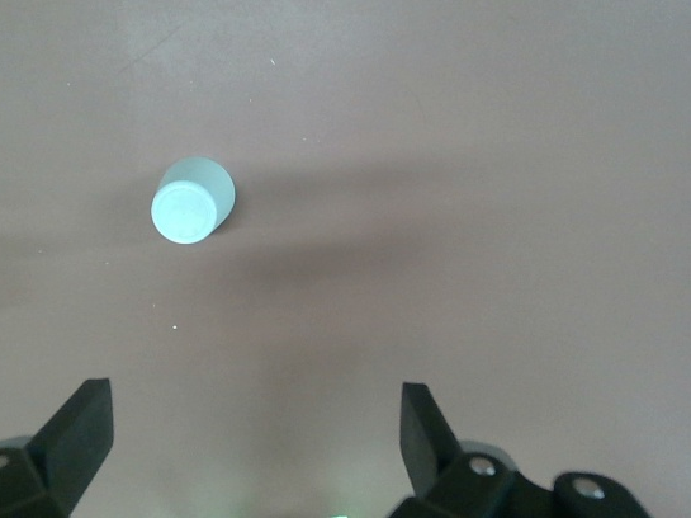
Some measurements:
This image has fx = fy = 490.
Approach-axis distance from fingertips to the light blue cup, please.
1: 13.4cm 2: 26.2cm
2
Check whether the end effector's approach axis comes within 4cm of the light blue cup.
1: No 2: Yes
1
